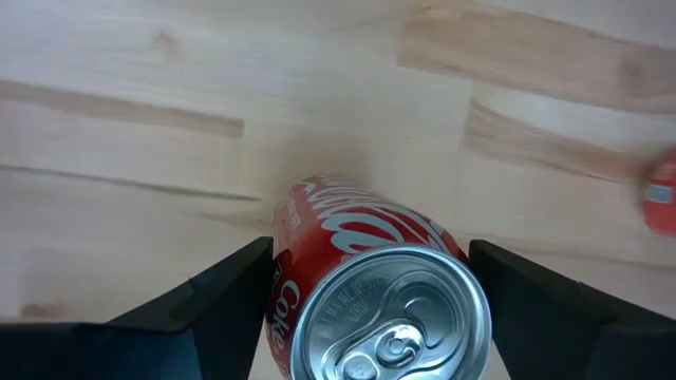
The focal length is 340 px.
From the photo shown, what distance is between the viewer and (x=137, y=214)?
194 millimetres

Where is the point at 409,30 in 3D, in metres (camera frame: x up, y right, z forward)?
(0.092, 0.038, 0.190)

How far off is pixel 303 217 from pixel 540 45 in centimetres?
18.4

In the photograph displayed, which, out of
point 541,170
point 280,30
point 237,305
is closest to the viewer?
point 237,305

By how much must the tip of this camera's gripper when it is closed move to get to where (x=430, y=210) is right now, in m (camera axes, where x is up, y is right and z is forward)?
(0.009, 0.046, 0.104)

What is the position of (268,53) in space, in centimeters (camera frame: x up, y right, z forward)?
(7.6, -3.9, 18.5)

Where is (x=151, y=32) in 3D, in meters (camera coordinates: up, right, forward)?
(0.084, -0.099, 0.176)

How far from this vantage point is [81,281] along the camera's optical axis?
7.80 inches

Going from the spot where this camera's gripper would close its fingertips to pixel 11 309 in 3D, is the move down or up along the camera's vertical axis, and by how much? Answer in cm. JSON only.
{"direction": "down", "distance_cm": 4.8}

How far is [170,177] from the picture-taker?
19.2 cm

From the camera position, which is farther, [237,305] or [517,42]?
[517,42]

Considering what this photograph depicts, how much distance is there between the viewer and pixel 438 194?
213 millimetres

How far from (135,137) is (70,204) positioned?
0.053m

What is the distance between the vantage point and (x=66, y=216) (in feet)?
0.623

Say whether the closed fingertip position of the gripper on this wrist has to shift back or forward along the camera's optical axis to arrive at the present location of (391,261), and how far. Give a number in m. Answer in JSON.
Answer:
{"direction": "back", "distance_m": 0.025}

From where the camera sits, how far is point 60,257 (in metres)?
0.194

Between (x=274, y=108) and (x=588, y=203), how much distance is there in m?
0.218

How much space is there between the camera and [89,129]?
182 millimetres

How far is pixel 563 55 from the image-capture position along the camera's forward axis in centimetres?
20.5

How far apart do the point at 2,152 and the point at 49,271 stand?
7.0 centimetres

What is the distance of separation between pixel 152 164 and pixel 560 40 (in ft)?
0.816

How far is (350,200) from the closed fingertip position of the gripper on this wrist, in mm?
22

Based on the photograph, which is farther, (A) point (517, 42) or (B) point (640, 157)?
(B) point (640, 157)

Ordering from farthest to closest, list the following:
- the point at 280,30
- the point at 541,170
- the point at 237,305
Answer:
1. the point at 541,170
2. the point at 280,30
3. the point at 237,305

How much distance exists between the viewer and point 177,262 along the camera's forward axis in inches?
7.96

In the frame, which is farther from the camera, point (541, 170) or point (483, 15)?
point (541, 170)

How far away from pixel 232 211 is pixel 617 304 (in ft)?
0.585
